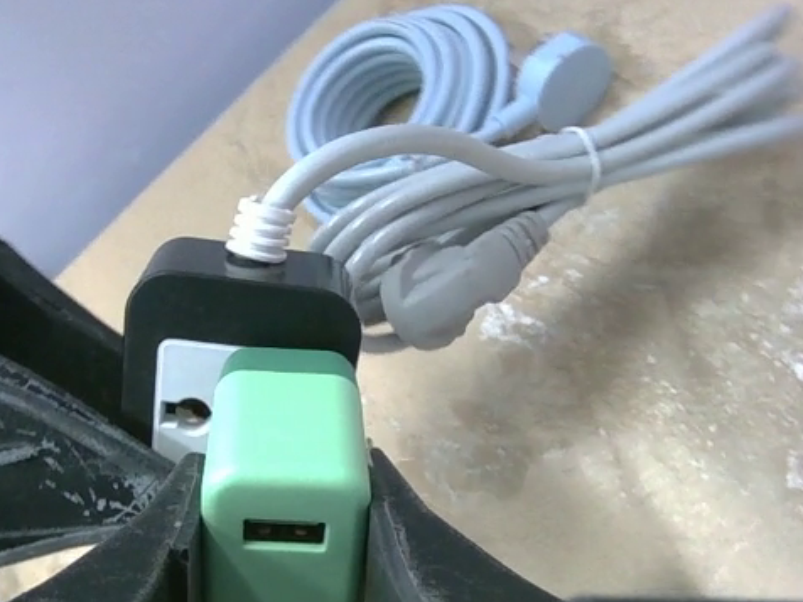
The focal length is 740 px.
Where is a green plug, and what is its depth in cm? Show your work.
Pixel: (287, 449)
Edge pixels: (201, 506), (366, 506)
Size in the image = 366 - 201 = 165 px
Actual size: about 2.5 cm
Distance = focal length * actual size / size in the image = 740 * 2.5 / 165 = 11.2 cm
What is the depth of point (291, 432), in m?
0.12
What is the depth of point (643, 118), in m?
0.24
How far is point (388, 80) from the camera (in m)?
0.36
